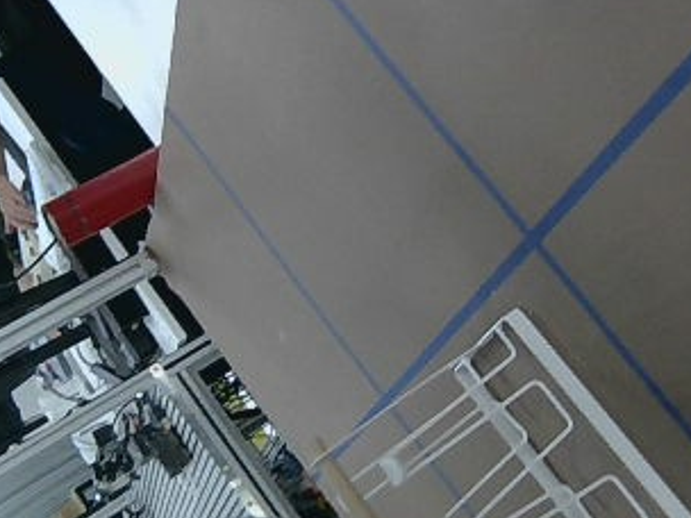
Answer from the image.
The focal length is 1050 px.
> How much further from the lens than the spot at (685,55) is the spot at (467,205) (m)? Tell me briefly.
It's 0.247 meters deeper.
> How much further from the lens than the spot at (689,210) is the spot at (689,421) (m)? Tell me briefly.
It's 0.112 meters deeper.
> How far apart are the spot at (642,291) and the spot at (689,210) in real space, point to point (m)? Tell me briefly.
Just about 0.089 meters.
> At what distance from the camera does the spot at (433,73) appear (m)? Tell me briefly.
Close to 0.657 meters.
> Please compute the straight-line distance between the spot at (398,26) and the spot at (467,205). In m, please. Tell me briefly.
My estimate is 0.131 meters.
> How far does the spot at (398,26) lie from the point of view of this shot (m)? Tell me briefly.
0.660 meters.
